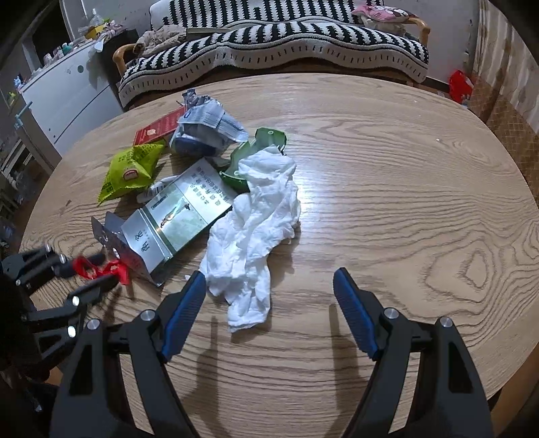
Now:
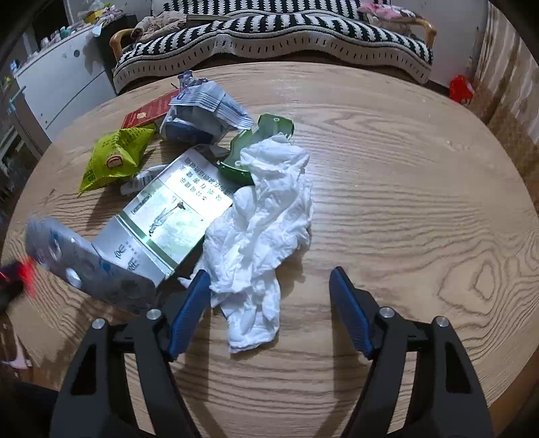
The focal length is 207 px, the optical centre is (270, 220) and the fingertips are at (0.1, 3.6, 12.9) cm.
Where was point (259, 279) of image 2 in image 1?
[251, 266]
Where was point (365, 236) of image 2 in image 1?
[350, 231]
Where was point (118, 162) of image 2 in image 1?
[134, 175]
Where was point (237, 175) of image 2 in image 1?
[236, 182]
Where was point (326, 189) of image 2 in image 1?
[316, 192]
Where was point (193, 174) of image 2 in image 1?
[201, 181]
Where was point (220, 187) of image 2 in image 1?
[221, 193]
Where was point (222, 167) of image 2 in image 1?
[224, 176]
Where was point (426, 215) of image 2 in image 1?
[411, 209]
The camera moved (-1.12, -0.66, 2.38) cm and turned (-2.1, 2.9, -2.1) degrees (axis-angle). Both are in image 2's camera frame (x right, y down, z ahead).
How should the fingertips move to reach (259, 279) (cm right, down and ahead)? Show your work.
Match in image 1: (251, 266)
Lens distortion: small
With the camera's turn undone = (251, 266) rotated by (2.1, -2.9, 2.1) degrees = (239, 257)
Shift in y = 257 - 279 = -22 px
Pixels from centre = 257 - 220 = 37 px
Depth = (focal length · move down - pixels from centre · move ahead) / shift = (207 · (-0.66) - 37 · 2.38) / (-22) = (-136.62 - 88.06) / (-22) = -224.68 / (-22) = 10.2 cm
Right of the camera = (x - centre x) · depth / focal length = (259 - 270) · 10.2 / 207 = -0.5 cm
Down from the camera = (y - centre y) · depth / focal length = (279 - 220) · 10.2 / 207 = 2.9 cm
From the fingertips = (right, down, depth) - fingertips = (-0.5, 2.9, 10.2) - (0.1, 3.6, 12.9) = (-0.6, -0.7, -2.7) cm
Would the fingertips close on that exact spot? maybe
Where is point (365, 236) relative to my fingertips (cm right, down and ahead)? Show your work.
Match in image 1: (350, 231)
Lens distortion: too large to triangulate
Depth by eye ≈ 13.5 cm
Right of the camera ≈ 6.7 cm
Down from the camera ≈ 1.1 cm
From the fingertips = (right, down, depth) - fingertips = (6.7, 1.1, 13.5) - (0.1, 3.6, 12.9) = (6.6, -2.5, 0.6) cm
Would the fingertips close on that exact spot? no
